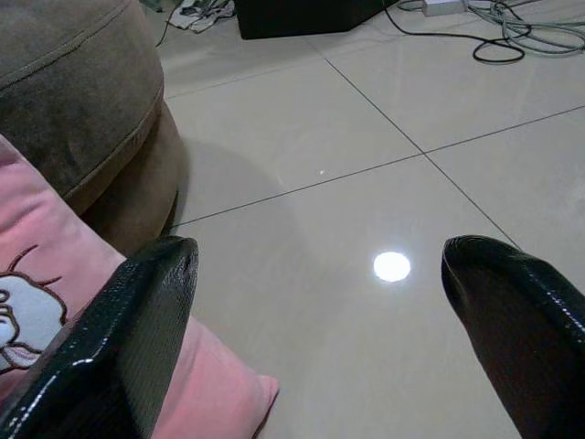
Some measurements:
Estimate how far from the lens the spot at (281, 347) is. Reply in plain English.
The depth is 48.1 centimetres.
Looking at this photo, what's the depth of the spot at (236, 177)? Reply in plain English.
I'd estimate 75.9 centimetres.
From the camera's point of view, is the spot at (129, 71) more than 90 centimetres away? (yes/no)
no
So which is further, the spot at (37, 99) or the spot at (209, 228)? Reply in plain English.
The spot at (209, 228) sits farther back.
Work out how far the spot at (483, 168) is from the camera's viewpoint. Reply in plain English.
The camera is 68.2 centimetres from the spot at (483, 168).
Depth of the spot at (491, 133) from the viewer? Reply in plain English.
That's 75.7 centimetres.
